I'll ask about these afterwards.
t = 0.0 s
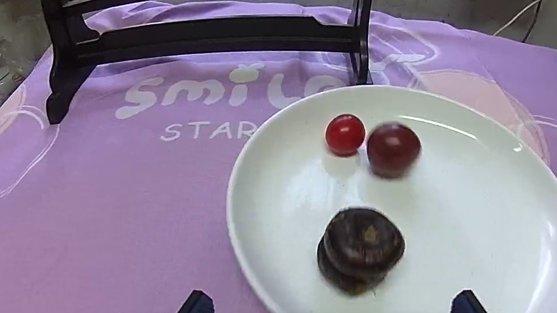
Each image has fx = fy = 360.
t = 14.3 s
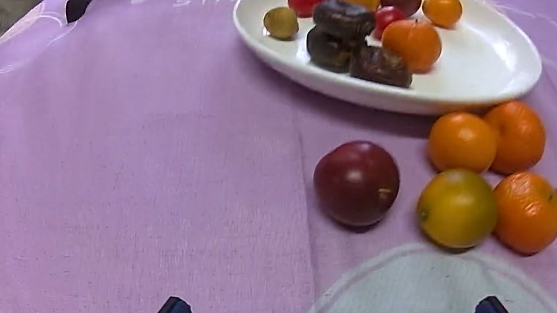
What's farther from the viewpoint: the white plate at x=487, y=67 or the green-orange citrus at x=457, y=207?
The white plate.
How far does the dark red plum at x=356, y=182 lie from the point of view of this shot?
152 mm.
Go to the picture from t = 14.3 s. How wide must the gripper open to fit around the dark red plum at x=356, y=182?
39 mm.
